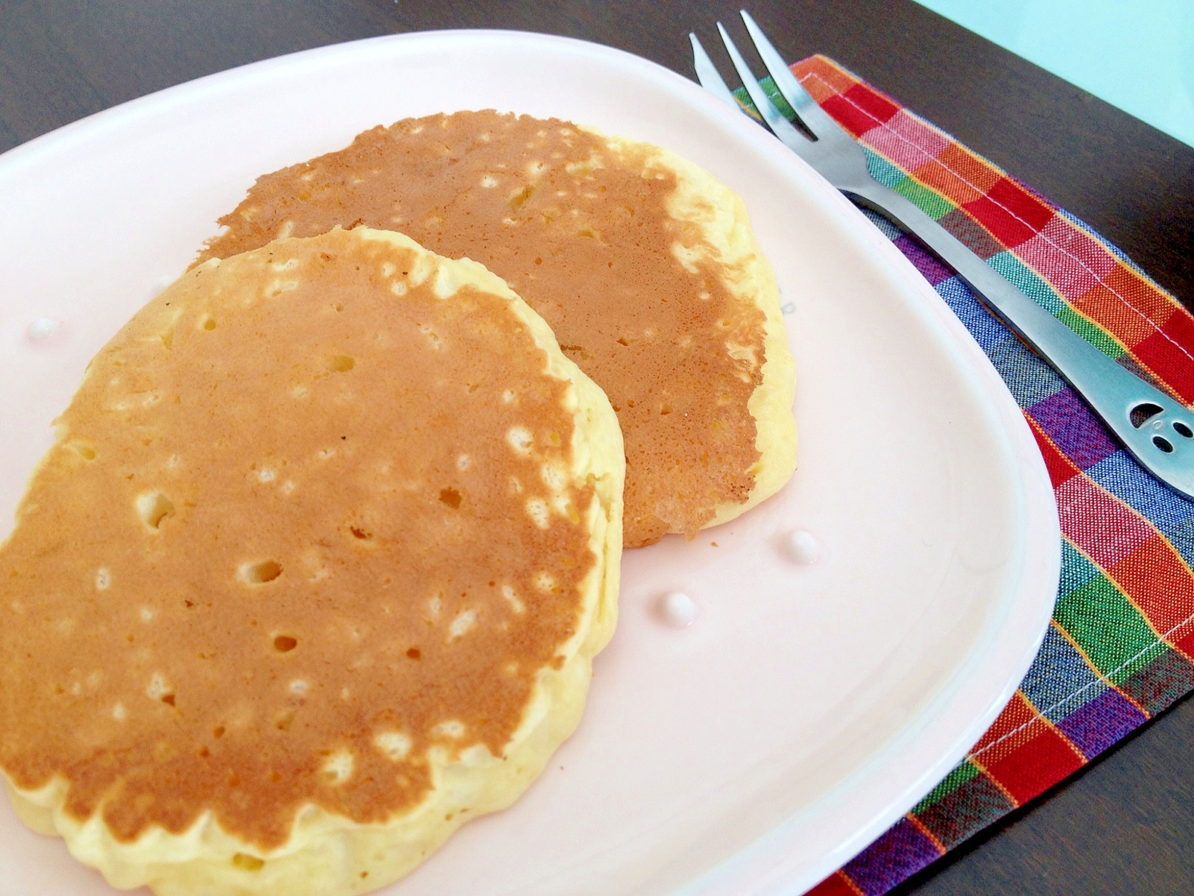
Q1. Compute the depth of the pancake at <592, 283> in camera coordinates. No need to be exact.
A1. 22 centimeters

